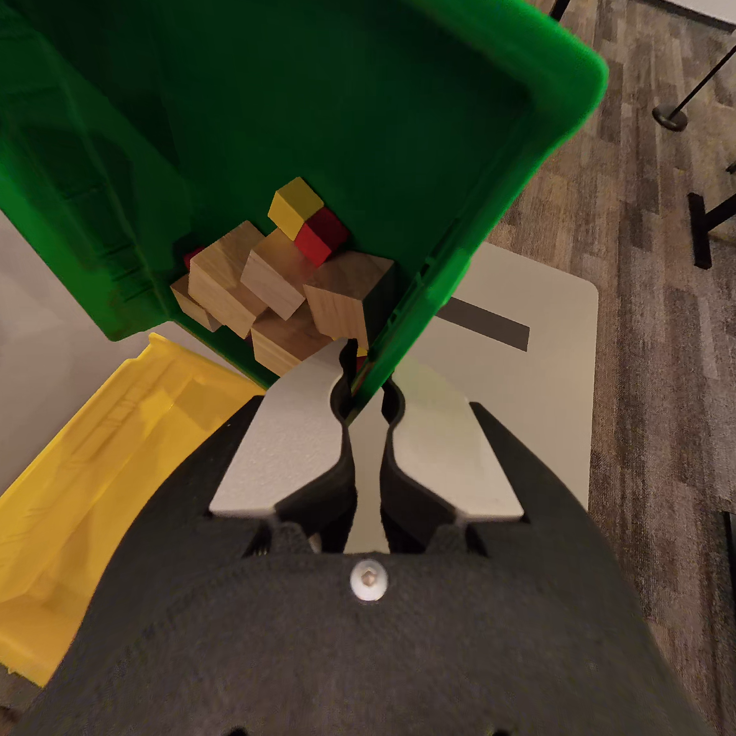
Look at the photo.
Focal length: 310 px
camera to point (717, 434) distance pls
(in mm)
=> ~1313 millimeters
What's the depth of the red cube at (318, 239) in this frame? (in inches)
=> ~6.1 inches
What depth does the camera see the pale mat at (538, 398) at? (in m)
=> ~0.472 meters
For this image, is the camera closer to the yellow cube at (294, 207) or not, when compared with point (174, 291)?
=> Yes
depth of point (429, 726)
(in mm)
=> ~37 millimeters
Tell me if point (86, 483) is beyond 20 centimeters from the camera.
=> Yes
